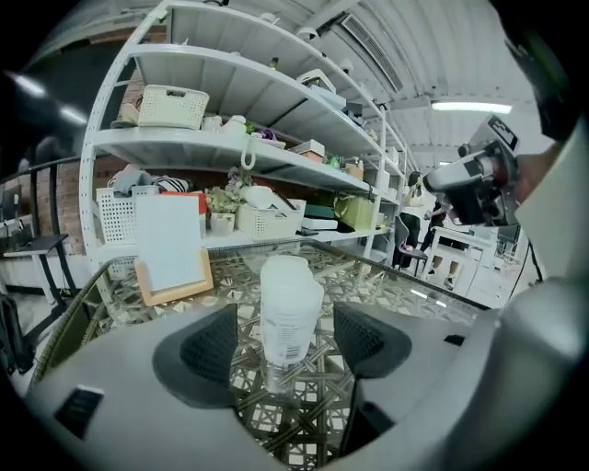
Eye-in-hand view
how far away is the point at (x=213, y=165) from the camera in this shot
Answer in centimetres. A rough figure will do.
About 79 cm

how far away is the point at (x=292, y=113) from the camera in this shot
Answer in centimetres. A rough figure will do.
About 78 cm

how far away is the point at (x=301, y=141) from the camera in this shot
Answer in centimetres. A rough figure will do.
About 123 cm

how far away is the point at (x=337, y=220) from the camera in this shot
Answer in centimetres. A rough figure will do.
About 122 cm

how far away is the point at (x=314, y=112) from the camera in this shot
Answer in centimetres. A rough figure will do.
About 73 cm

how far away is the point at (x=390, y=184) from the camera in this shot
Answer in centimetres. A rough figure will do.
About 194 cm

